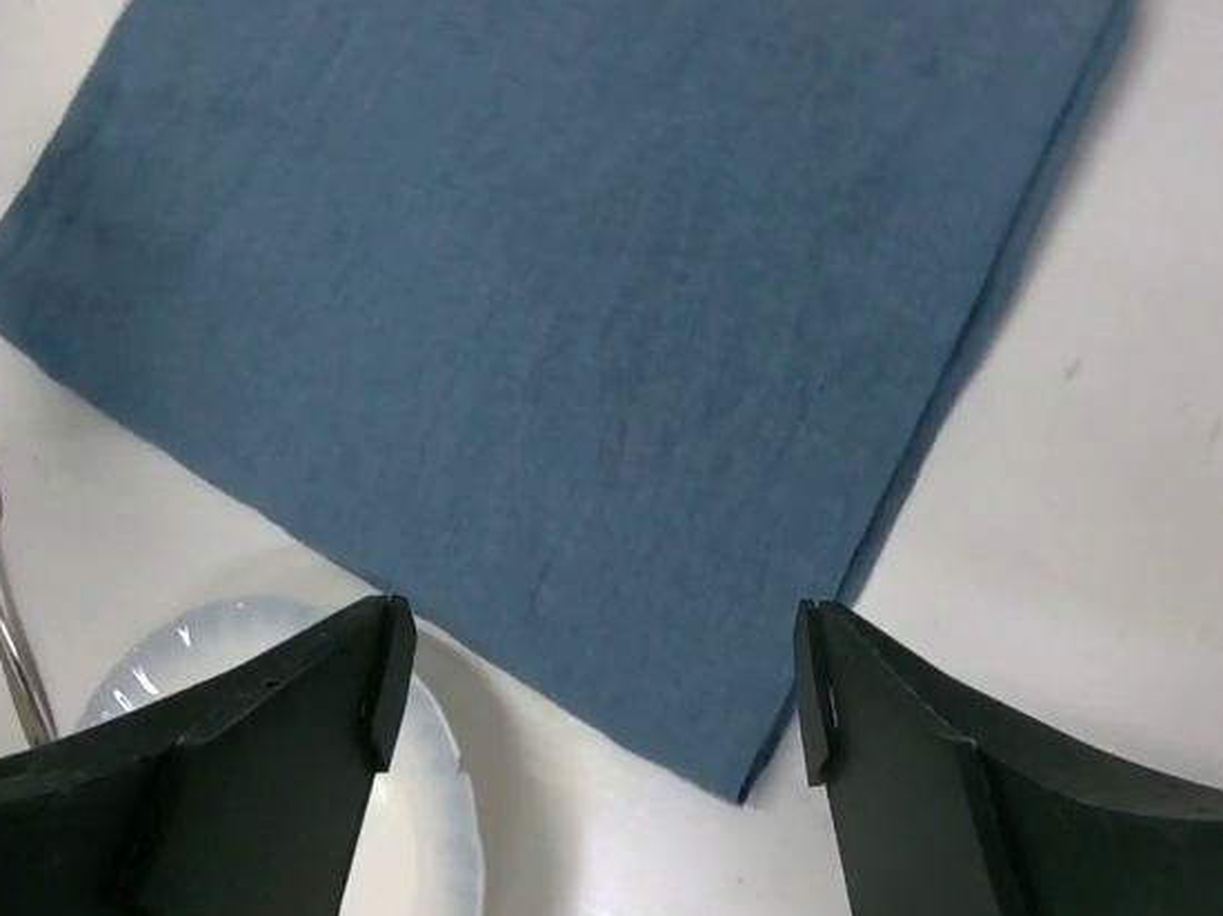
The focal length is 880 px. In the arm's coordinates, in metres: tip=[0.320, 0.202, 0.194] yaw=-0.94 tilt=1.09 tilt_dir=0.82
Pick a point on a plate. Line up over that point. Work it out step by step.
Plate: at (414, 903)
Where the gripper would land: (781, 646)
Error right in the picture ≈ -0.149 m
Error up in the picture ≈ -0.098 m
Picture right, in the arm's axes = (cos(yaw), sin(yaw)) = (cos(-0.94), sin(-0.94)) = (0.590, -0.808)
Picture up, in the arm's axes = (-sin(yaw), cos(yaw)) = (0.808, 0.590)
Move = error right · picture right + error up · picture up = -0.149 · (0.590, -0.808) + (-0.098) · (0.808, 0.590) = (-0.167, 0.063) m
Target = tip + move = (0.320, 0.202) + (-0.167, 0.063) = (0.153, 0.265) m
Length of the move = √((-0.167)² + 0.063²) = 0.178 m
Lined up before the move (within 0.02 m)? 0.178 ≥ 0.02, so no
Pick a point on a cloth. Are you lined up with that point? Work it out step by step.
Cloth: at (577, 301)
Where the gripper would land: (781, 646)
Error right in the picture ≈ -0.077 m
Error up in the picture ≈ 0.137 m
Picture right, in the arm's axes = (cos(yaw), sin(yaw)) = (cos(-0.94), sin(-0.94)) = (0.590, -0.808)
Picture up, in the arm's axes = (-sin(yaw), cos(yaw)) = (0.808, 0.590)
Move = error right · picture right + error up · picture up = -0.077 · (0.590, -0.808) + 0.137 · (0.808, 0.590) = (0.065, 0.143) m
Target = tip + move = (0.320, 0.202) + (0.065, 0.143) = (0.385, 0.345) m
Length of the move = √(0.065² + 0.143²) = 0.157 m
Lined up (within 0.02 m)? 0.157 ≥ 0.02, so no
